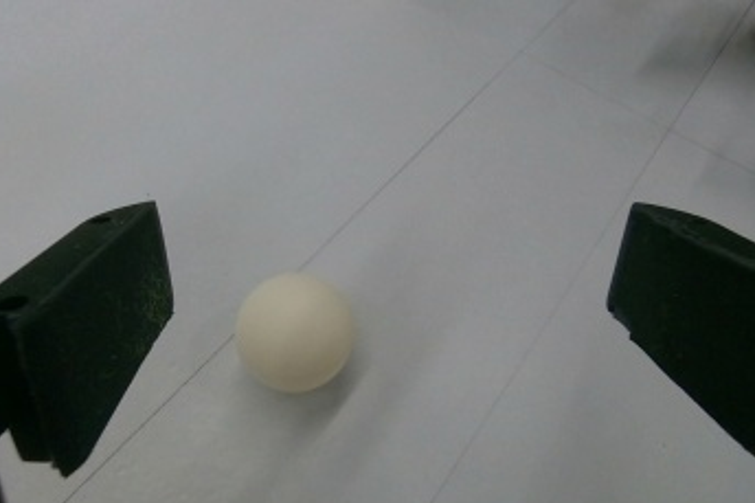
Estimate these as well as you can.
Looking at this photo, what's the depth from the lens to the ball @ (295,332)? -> ~15 cm
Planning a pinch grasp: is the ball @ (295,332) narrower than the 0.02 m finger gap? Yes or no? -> no
